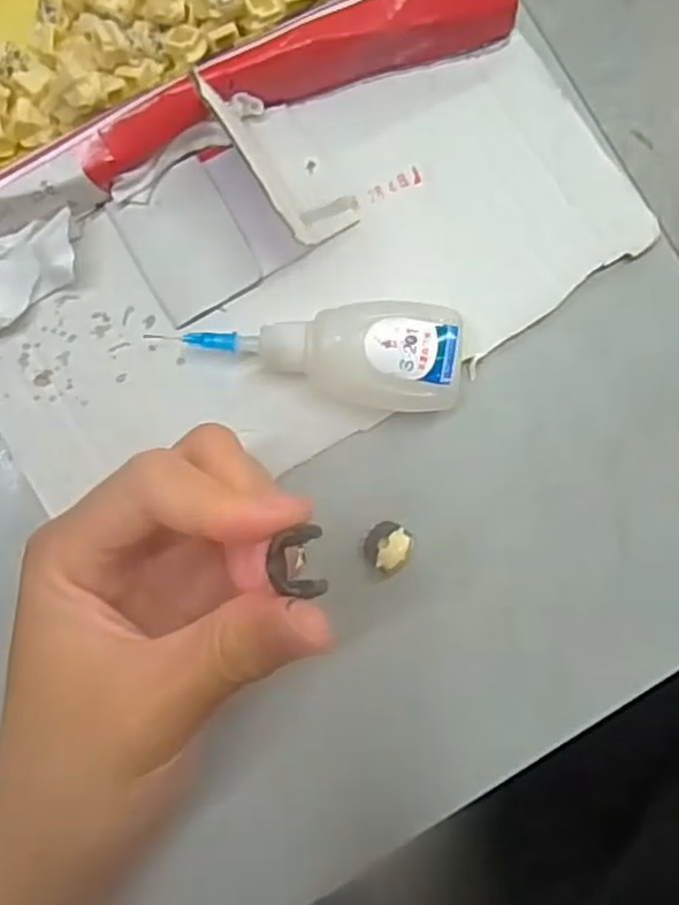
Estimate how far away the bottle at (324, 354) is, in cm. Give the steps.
Edges: (145, 336), (462, 336)
True size ≈ 10.8 cm
Apparent size = 462 - 145 = 317 px
Focal length ≈ 710 px
Distance = focal length × true size / apparent size = 710 × 10.8 / 317 = 24.2 cm
